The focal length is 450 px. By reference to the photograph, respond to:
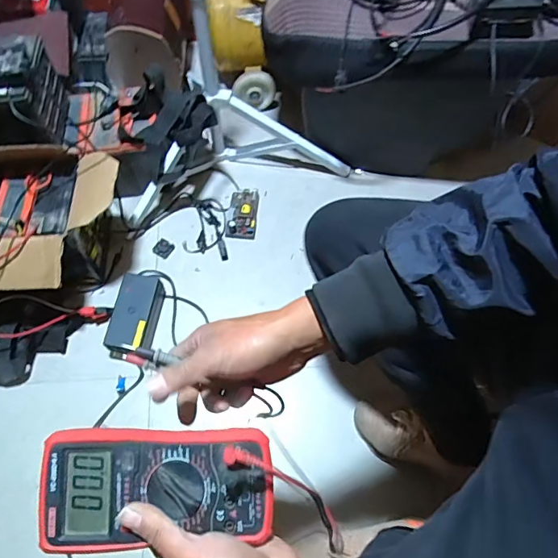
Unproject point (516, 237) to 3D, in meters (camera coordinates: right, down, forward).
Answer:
(0.169, -0.029, 0.337)

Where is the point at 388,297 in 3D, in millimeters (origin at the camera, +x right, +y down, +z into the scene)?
(87, 16, 371)

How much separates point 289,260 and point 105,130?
19.40 inches

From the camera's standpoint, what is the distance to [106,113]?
38.65 inches

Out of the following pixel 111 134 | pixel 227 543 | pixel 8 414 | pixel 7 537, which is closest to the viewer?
pixel 227 543

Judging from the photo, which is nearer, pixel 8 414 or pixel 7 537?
pixel 7 537

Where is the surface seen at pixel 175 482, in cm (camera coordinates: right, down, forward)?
(-8.3, 16.3, 34.9)

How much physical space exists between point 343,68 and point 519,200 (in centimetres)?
62.7

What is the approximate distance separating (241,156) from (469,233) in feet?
2.800

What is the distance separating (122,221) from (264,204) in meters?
0.331

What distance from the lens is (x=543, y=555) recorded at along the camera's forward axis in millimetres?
374

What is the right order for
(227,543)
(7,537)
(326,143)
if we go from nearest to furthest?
(227,543)
(7,537)
(326,143)

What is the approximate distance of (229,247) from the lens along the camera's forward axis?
101.8cm

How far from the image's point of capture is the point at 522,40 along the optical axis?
784mm

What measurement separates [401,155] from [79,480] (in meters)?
0.951

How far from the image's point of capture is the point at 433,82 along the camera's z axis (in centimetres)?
84.1

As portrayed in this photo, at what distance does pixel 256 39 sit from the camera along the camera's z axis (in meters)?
1.042

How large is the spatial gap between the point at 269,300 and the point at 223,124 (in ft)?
1.560

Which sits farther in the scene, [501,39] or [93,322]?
[93,322]

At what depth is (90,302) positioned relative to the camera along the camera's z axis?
3.111 ft

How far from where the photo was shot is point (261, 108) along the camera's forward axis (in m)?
1.180

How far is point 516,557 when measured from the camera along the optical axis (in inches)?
14.89

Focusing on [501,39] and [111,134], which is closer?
[501,39]
